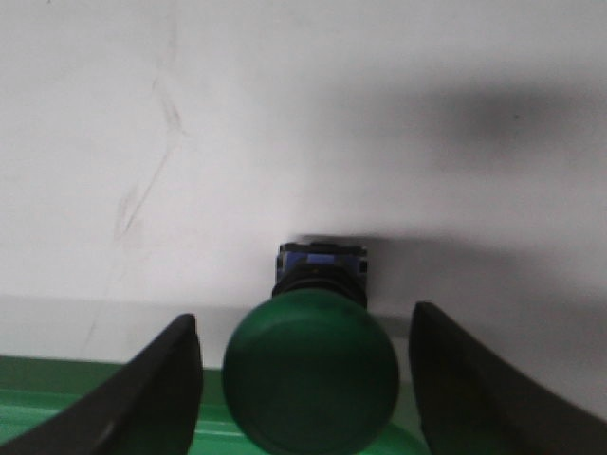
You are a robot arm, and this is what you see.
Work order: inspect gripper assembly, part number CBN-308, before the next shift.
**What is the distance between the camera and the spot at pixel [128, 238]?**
0.18 meters

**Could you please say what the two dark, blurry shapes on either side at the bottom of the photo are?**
The gripper's fingers

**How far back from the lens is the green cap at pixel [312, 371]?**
0.10 meters

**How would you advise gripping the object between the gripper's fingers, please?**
Please close the fingers gently and evenly on both sides of its rounded end.

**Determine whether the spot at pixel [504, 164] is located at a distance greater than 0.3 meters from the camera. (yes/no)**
no

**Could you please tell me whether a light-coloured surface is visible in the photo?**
Yes, it is.

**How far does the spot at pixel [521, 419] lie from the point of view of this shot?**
0.07 meters

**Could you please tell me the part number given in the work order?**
The part number given is CBN-308.

